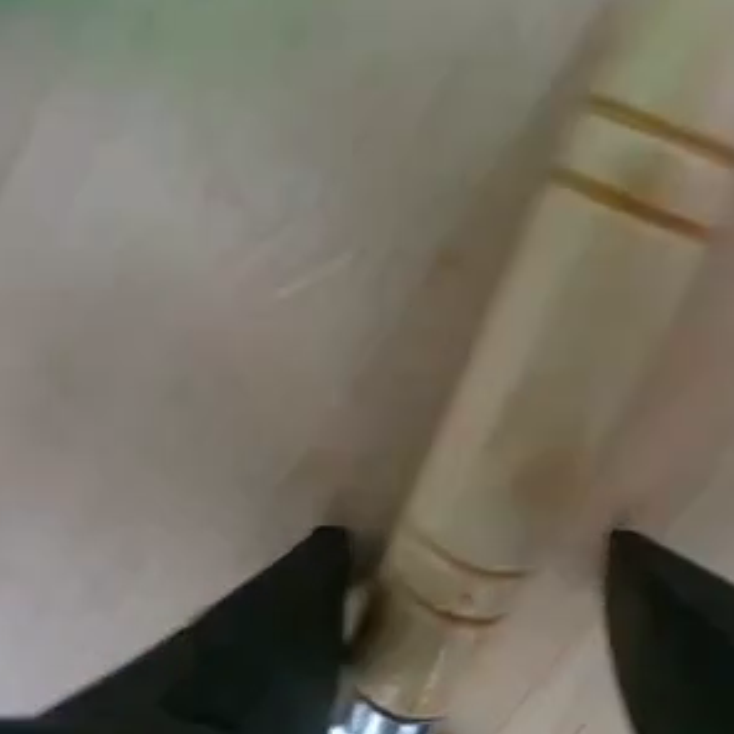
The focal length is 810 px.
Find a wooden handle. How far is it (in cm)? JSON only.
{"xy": [636, 197], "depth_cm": 8.3}
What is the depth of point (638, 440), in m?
0.097
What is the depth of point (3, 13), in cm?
8.2
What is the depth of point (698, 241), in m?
0.086
